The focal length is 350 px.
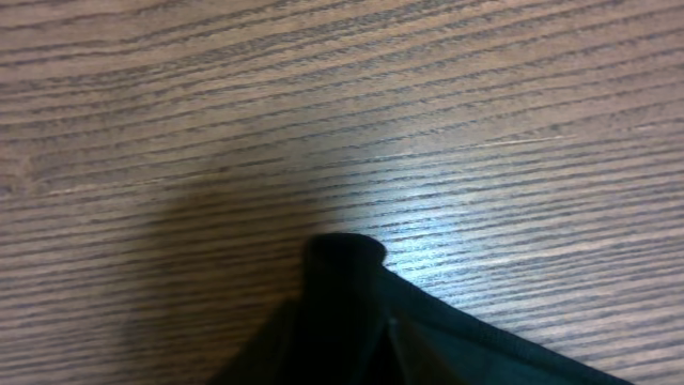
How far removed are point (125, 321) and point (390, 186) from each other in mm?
89

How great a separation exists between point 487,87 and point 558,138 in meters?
0.029

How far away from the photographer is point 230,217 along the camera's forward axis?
10.7 cm

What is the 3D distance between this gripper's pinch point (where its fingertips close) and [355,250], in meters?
0.020

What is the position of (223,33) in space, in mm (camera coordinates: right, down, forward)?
(-41, -54, 118)

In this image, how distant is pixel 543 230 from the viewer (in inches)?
4.31

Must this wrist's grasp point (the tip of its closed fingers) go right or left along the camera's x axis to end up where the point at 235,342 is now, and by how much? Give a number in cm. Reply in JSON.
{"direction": "left", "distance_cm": 3.0}

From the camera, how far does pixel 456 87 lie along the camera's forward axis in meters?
0.117

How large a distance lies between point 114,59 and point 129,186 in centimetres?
4.4

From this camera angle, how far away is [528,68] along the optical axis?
4.68 inches

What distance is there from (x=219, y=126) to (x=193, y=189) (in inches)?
0.86

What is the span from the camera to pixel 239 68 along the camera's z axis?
0.116 m

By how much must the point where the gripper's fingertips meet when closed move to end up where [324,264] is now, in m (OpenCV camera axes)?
(-0.005, -0.012, 0.008)

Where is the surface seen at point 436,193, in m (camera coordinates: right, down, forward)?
(0.030, 0.000, 0.110)

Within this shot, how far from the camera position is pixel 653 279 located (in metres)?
0.108

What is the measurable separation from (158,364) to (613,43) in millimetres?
182

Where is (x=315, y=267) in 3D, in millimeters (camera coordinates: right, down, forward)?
(-8, 22, 104)

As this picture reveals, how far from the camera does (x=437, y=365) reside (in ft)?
0.199

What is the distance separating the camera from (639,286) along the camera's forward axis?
0.107m

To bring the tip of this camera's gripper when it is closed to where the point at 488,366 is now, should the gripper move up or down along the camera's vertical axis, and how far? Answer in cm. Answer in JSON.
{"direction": "down", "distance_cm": 1.7}

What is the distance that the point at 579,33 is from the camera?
0.122 metres

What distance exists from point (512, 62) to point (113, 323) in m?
0.152
